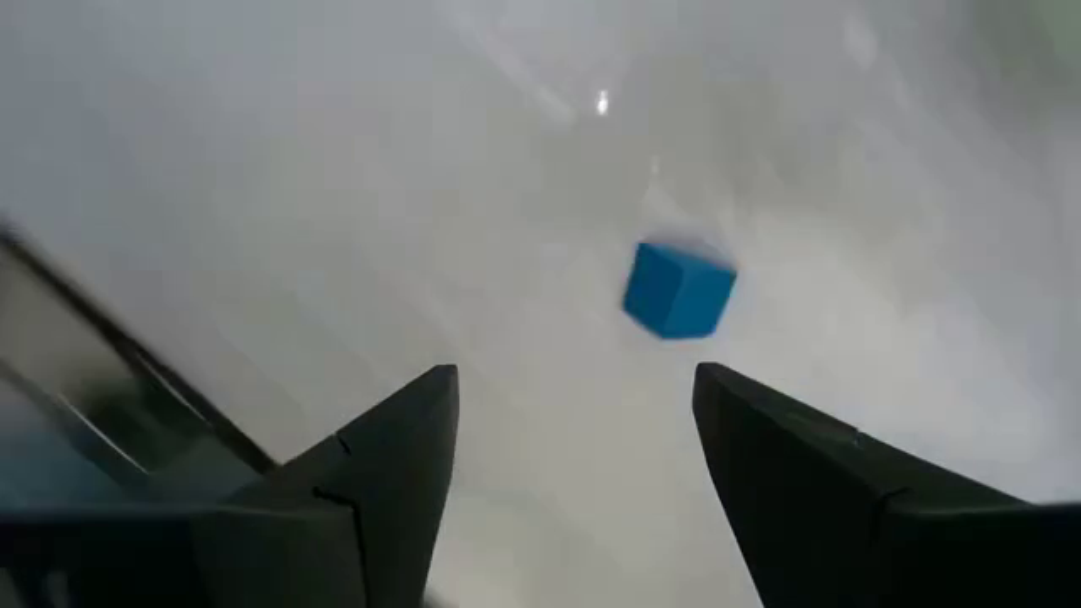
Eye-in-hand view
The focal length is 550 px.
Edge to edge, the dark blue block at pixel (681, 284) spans 1.5 in.
